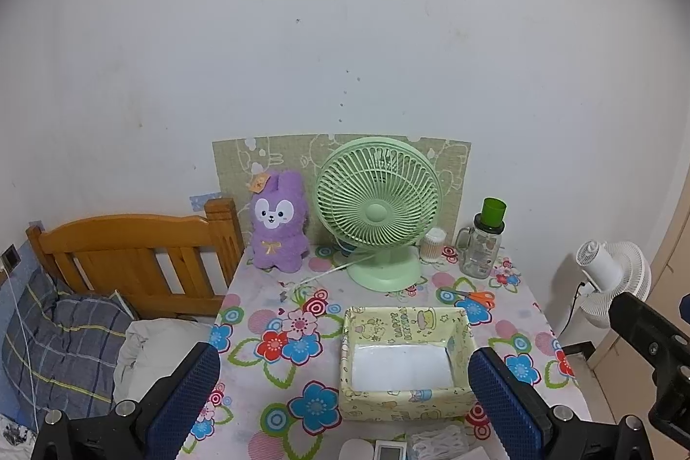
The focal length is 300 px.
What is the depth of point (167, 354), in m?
0.543
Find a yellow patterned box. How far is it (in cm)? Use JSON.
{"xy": [367, 326], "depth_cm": 47.6}
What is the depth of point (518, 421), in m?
0.067
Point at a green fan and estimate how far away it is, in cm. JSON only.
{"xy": [378, 192], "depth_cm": 44.9}
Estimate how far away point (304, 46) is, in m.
0.483
